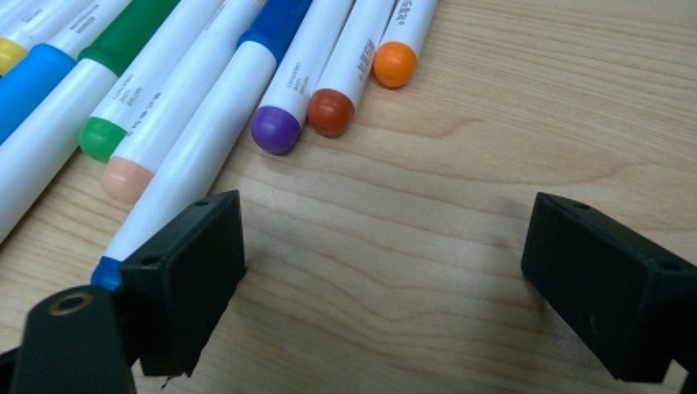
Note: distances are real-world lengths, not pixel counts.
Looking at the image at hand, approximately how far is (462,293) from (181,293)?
0.071 meters

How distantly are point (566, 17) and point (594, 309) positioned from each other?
0.447ft

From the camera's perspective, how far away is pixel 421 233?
10.6 cm

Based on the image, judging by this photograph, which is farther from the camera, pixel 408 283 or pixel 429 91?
pixel 429 91

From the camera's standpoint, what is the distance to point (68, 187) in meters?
0.114

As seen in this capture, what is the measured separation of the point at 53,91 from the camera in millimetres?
115

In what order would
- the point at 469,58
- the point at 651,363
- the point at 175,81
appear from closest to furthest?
the point at 651,363 < the point at 175,81 < the point at 469,58

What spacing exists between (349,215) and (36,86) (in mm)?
111

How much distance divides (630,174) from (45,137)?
184 millimetres

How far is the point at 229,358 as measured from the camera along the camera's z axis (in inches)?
3.56

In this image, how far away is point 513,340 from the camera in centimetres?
9.2

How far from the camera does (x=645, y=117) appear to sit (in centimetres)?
12.6

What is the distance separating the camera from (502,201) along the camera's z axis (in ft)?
0.363

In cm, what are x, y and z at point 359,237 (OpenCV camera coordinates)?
(0.3, 1.2, 10.5)

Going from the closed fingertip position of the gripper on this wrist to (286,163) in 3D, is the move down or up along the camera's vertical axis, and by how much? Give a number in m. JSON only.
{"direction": "up", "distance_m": 0.018}

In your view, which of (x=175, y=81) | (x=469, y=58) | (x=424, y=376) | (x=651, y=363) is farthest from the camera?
(x=469, y=58)

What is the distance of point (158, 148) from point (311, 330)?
0.226 ft

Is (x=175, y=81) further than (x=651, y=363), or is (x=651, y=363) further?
(x=175, y=81)

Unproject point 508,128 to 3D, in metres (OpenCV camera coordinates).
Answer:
(0.056, -0.024, 0.124)

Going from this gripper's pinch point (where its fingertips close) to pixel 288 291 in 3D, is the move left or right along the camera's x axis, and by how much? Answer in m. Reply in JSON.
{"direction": "left", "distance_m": 0.025}

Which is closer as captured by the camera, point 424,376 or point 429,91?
point 424,376

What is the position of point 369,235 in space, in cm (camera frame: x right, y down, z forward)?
(0.6, 1.2, 10.6)

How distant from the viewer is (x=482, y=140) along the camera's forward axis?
0.122 metres

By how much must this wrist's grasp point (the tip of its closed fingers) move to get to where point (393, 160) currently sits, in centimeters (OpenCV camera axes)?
(0.6, -1.9, 0.6)

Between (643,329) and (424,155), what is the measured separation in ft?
0.240

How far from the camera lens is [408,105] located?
0.129 metres

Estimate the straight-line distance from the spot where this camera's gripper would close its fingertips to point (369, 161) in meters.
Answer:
0.019
